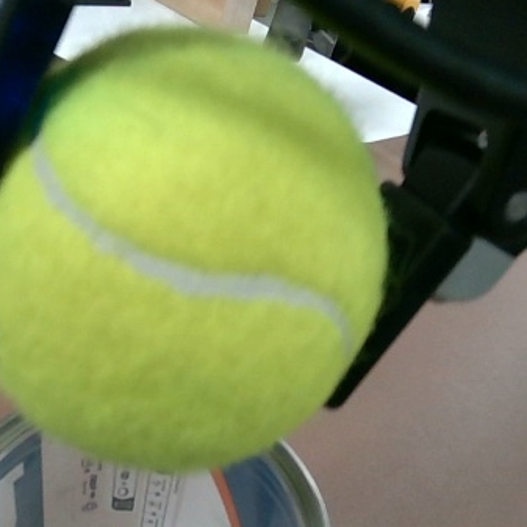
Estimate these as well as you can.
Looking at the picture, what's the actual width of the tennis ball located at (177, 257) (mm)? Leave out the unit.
59
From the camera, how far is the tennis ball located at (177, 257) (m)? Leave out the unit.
0.082
